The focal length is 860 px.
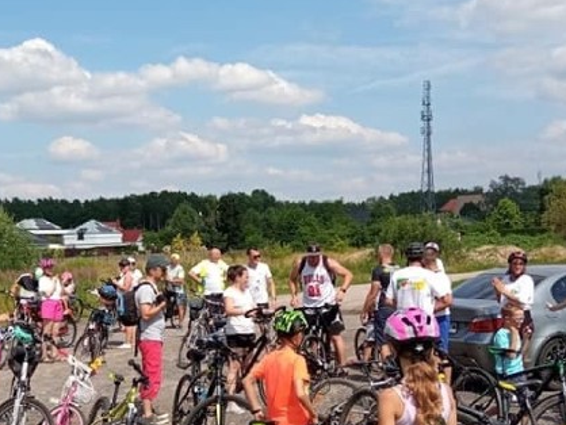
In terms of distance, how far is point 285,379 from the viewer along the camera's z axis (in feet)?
19.5

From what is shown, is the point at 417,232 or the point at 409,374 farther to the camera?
the point at 417,232

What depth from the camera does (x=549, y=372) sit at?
7.72m

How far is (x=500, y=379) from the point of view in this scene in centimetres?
782

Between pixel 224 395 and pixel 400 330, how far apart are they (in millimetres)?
4031

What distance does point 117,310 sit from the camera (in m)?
16.7

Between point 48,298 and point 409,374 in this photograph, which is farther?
point 48,298

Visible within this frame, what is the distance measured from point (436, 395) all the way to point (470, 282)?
28.5 feet

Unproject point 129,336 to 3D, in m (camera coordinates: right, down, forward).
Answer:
(-2.87, 2.32, 15.89)

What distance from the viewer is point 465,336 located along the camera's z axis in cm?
1111

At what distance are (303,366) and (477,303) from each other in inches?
231

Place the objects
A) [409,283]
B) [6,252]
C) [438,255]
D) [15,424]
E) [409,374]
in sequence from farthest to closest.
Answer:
[6,252], [438,255], [409,283], [15,424], [409,374]

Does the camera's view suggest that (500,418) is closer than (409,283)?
Yes

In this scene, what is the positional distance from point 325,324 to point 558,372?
416 cm

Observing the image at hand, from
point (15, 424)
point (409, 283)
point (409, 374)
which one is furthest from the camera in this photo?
point (409, 283)

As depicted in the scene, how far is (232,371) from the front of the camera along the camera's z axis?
9.11m

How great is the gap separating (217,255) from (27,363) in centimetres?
713

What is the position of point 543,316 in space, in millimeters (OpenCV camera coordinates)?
(3423, 1381, 11619)

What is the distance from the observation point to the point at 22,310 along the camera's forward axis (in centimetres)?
1613

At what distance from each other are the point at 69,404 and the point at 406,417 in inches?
193

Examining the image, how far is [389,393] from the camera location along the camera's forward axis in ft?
13.3

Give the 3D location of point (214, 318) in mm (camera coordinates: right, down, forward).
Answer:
(-1014, 1579, 12706)

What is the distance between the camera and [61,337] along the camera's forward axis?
1717 centimetres
